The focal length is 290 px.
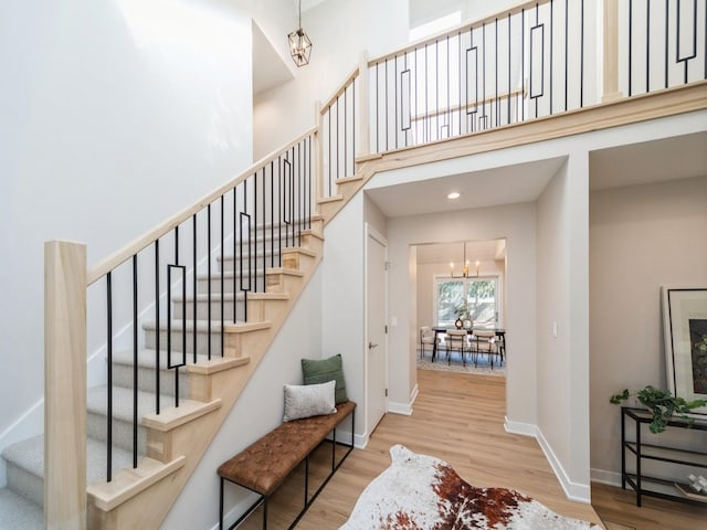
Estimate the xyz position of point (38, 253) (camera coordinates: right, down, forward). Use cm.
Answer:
(-196, -7, 179)

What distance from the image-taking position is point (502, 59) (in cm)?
509

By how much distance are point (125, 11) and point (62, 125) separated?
1151 millimetres

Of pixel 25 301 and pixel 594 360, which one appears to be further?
pixel 594 360

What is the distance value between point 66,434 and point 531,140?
3093 mm

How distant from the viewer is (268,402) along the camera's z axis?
214cm

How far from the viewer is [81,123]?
2014 millimetres

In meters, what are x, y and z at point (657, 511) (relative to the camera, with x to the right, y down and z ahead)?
(2.26, 1.83, 2.15)

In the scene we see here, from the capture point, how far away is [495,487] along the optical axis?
2.17 metres

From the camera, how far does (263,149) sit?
4707 mm

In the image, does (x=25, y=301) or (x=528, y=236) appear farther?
(x=528, y=236)

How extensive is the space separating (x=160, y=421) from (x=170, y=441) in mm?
128

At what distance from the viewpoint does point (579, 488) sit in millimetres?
2092

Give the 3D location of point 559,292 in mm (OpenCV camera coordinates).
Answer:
(1681, 221, 2361)

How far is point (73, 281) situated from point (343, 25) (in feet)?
15.9

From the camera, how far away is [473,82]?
504cm

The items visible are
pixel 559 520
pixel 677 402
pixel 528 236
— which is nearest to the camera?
pixel 559 520

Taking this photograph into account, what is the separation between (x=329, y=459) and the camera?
2541mm

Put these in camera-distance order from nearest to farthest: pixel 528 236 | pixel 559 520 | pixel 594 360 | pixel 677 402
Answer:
pixel 559 520 → pixel 677 402 → pixel 594 360 → pixel 528 236

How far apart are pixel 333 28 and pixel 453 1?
2.19 meters

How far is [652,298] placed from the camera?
247 centimetres

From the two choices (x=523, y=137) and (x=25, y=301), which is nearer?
(x=25, y=301)

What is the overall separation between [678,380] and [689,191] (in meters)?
1.55
